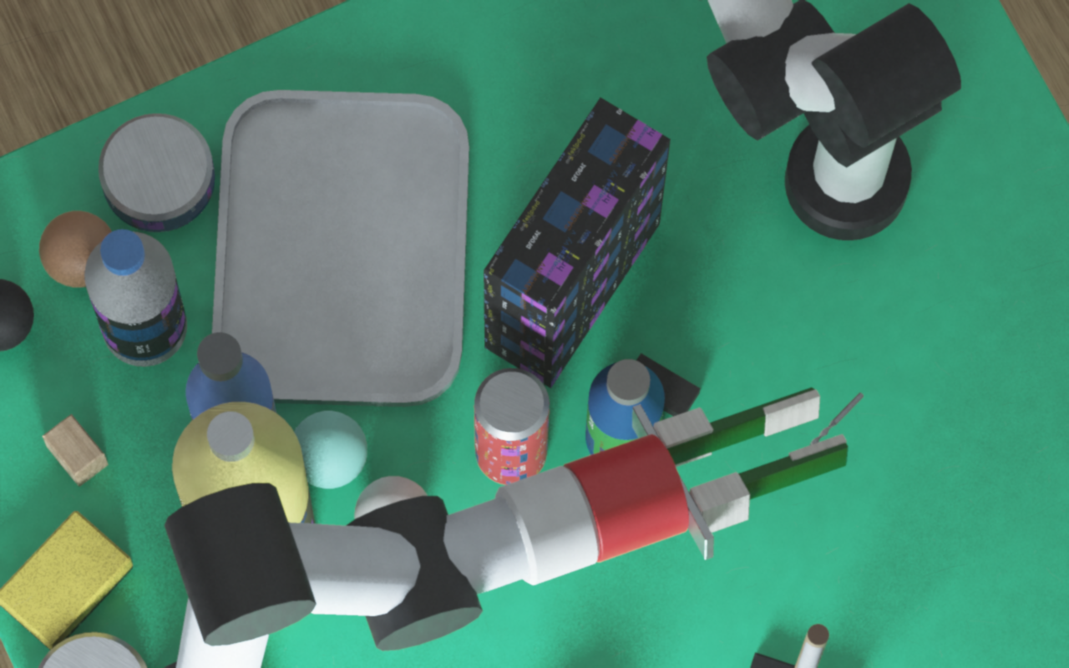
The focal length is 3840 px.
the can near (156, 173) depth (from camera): 9.4 feet
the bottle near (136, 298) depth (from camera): 8.9 feet
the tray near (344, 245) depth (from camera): 9.4 feet
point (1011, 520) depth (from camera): 9.3 feet
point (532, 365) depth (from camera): 9.3 feet
